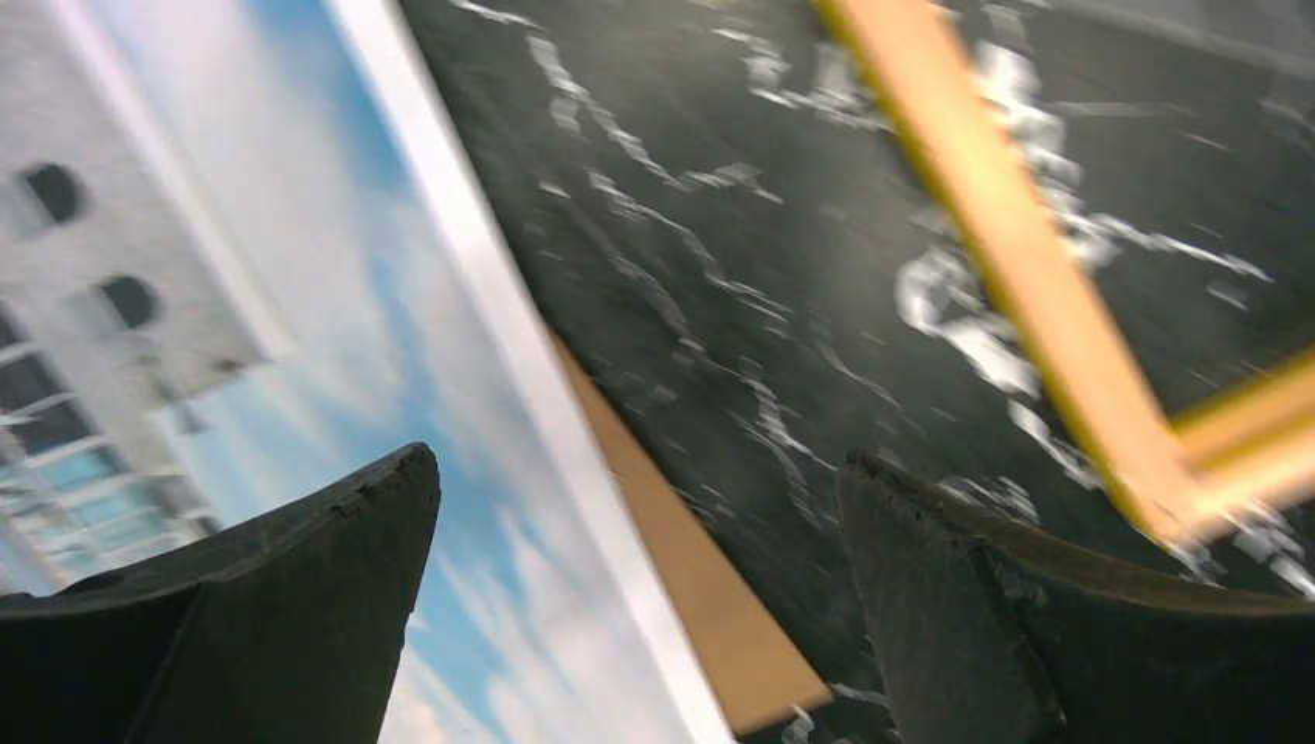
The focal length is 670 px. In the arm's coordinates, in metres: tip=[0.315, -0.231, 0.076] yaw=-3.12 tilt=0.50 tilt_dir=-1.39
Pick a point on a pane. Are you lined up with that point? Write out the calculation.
Pane: at (56, 427)
Where the gripper would land: (654, 366)
Gap right in the image ≈ -0.205 m
Gap up in the image ≈ -0.030 m
Image right, in the arm's axes = (cos(yaw), sin(yaw)) = (cos(-3.12), sin(-3.12)) = (-1.000, -0.022)
Image up, in the arm's axes = (-sin(yaw), cos(yaw)) = (0.022, -1.000)
Move = gap right × image right + gap up × image up = -0.205 × (-1.000, -0.022) + (-0.030) × (0.022, -1.000) = (0.204, 0.035) m
Goal = tip + move = (0.315, -0.231) + (0.204, 0.035) = (0.519, -0.196) m
Length of the move = √(0.204² + 0.035²) = 0.207 m
Lined up (within 0.02 m)? 0.207 ≥ 0.02, so no
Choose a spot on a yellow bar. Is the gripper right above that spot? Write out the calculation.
Yellow bar: at (901, 39)
Where the gripper would land: (654, 366)
Gap right in the image ≈ 0.060 m
Gap up in the image ≈ 0.089 m
Image right, in the arm's axes = (cos(yaw), sin(yaw)) = (cos(-3.12), sin(-3.12)) = (-1.000, -0.022)
Image up, in the arm's axes = (-sin(yaw), cos(yaw)) = (0.022, -1.000)
Move = gap right × image right + gap up × image up = 0.060 × (-1.000, -0.022) + 0.089 × (0.022, -1.000) = (-0.058, -0.090) m
Goal = tip + move = (0.315, -0.231) + (-0.058, -0.090) = (0.257, -0.321) m
Length of the move = √((-0.058)² + (-0.090)²) = 0.107 m
Lined up (within 0.02 m)? 0.107 ≥ 0.02, so no
